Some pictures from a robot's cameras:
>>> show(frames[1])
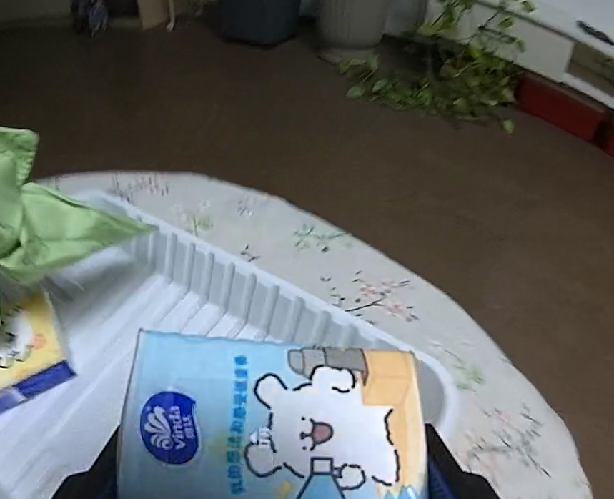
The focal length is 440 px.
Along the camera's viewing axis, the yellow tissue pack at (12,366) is 18.5cm out.
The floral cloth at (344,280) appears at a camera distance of 27.0cm.
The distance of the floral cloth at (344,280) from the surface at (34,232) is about 17.8cm.
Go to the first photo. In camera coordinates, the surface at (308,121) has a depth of 130.6cm.
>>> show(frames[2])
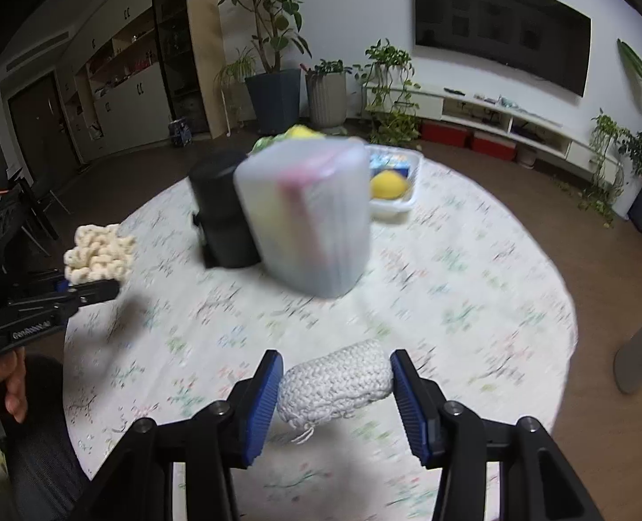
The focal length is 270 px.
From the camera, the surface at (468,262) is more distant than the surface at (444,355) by 7.5cm.
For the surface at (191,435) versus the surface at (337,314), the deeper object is the surface at (337,314).
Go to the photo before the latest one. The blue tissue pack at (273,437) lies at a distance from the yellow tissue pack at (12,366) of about 17.4cm.
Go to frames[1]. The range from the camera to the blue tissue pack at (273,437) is 9.3cm.
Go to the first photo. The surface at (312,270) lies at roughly 27.4cm from the camera.
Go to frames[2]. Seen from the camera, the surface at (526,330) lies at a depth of 20.6cm.
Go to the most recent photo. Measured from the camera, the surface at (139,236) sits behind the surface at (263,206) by 15.7cm.
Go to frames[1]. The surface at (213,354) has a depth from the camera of 10.3cm.
